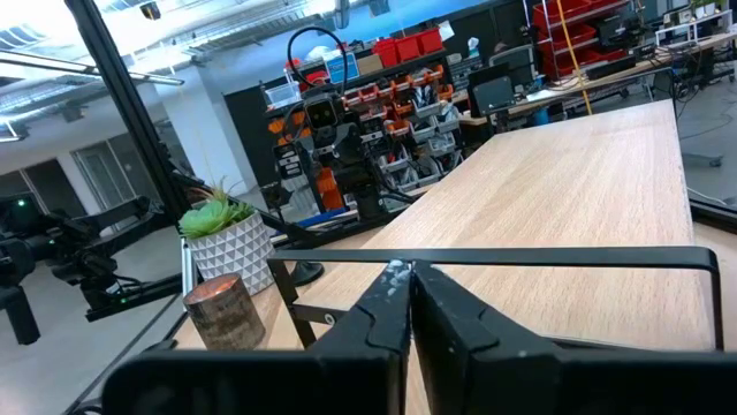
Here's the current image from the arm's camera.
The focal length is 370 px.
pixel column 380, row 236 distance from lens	11.8 inches.
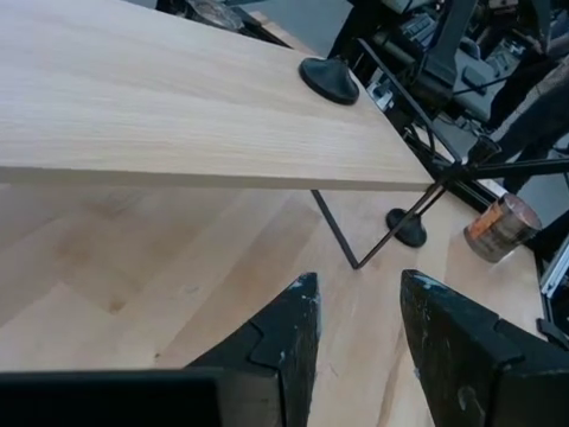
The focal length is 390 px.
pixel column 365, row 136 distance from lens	14.1 inches.
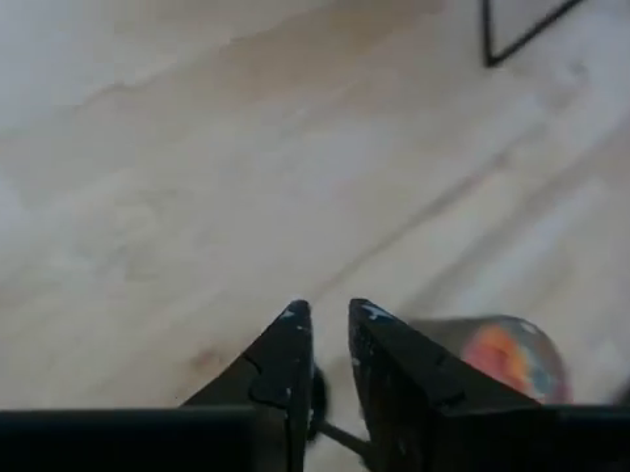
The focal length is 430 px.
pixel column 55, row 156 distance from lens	10.2 inches.
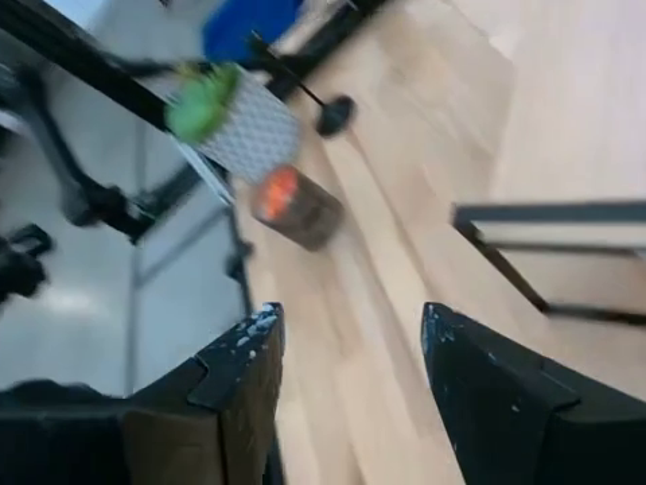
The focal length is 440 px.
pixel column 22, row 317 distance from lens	148.8 inches.
